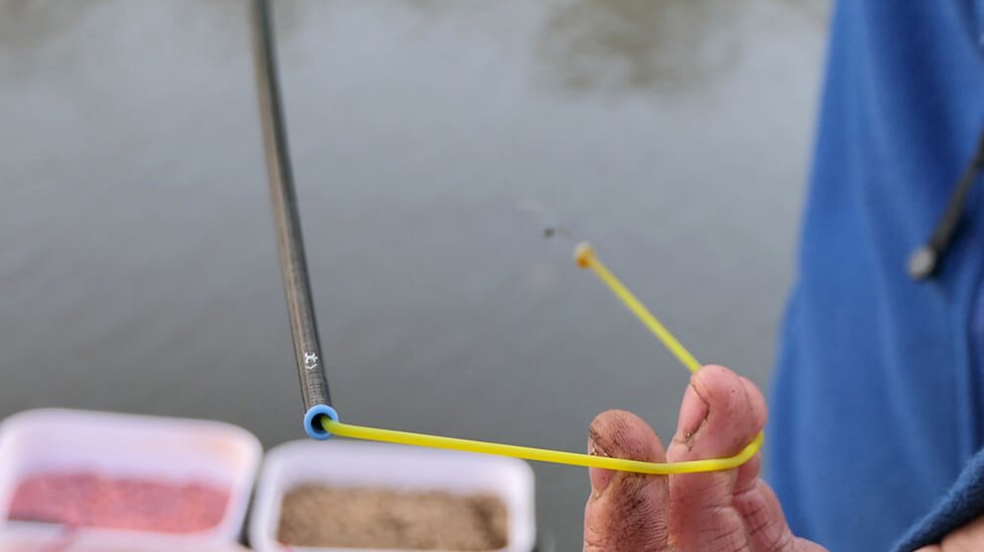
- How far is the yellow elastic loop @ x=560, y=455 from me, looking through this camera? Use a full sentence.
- The yellow elastic loop @ x=560, y=455 appears at a camera distance of 30.3 cm.
